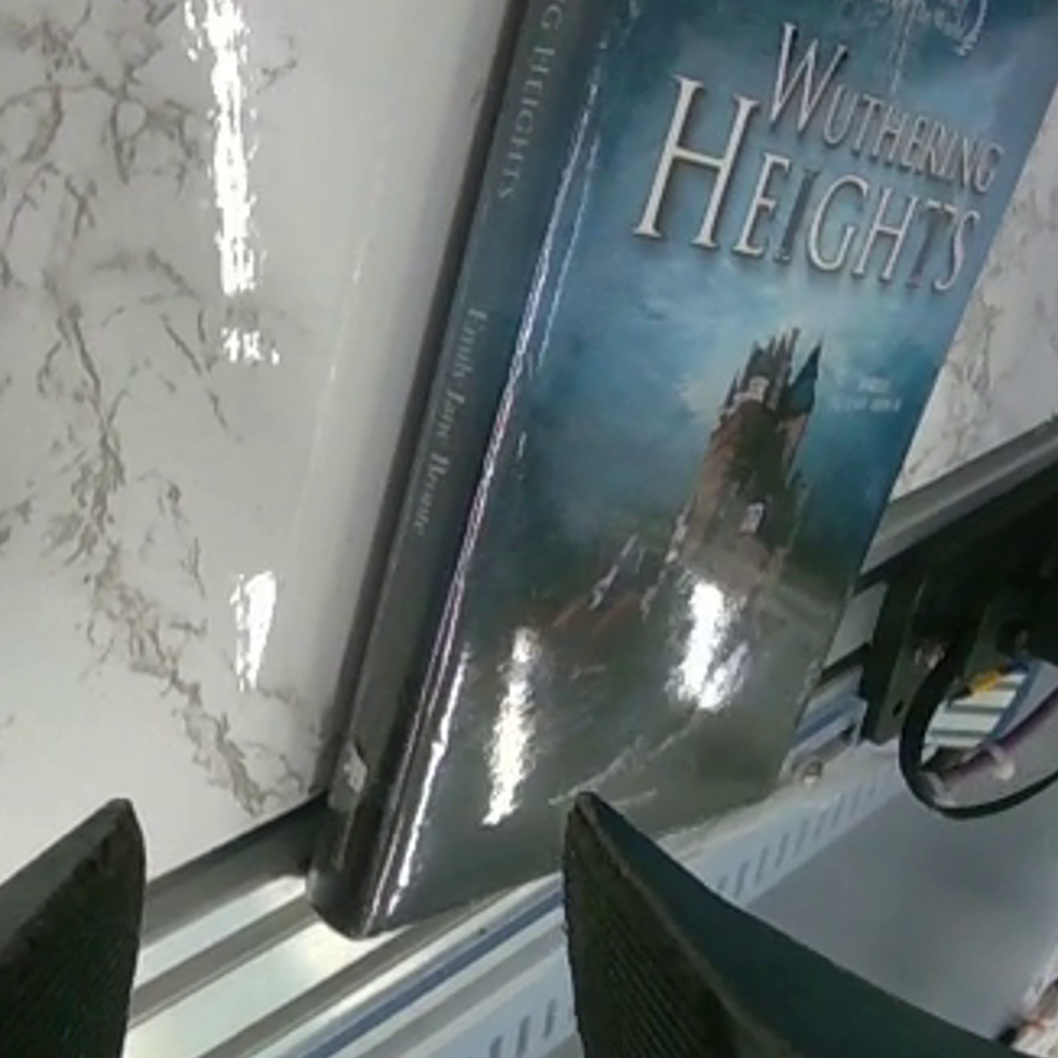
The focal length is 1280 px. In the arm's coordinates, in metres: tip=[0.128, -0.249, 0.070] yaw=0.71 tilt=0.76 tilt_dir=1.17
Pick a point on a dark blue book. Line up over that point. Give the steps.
Dark blue book: at (777, 92)
Spot straight below the gripper: (70, 605)
Gap right in the picture ≈ 0.123 m
Gap up in the picture ≈ 0.062 m
Picture right, in the arm's axes = (cos(yaw), sin(yaw)) = (cos(0.71), sin(0.71)) = (0.758, 0.652)
Picture up, in the arm's axes = (-sin(yaw), cos(yaw)) = (-0.652, 0.758)
Move = gap right × picture right + gap up × picture up = 0.123 × (0.758, 0.652) + 0.062 × (-0.652, 0.758) = (0.053, 0.127) m
Target = tip + move = (0.128, -0.249) + (0.053, 0.127) = (0.181, -0.122) m
Distance to move = √(0.053² + 0.127²) = 0.138 m
Lined up to begin with (within 0.02 m)? 0.138 ≥ 0.02, so no
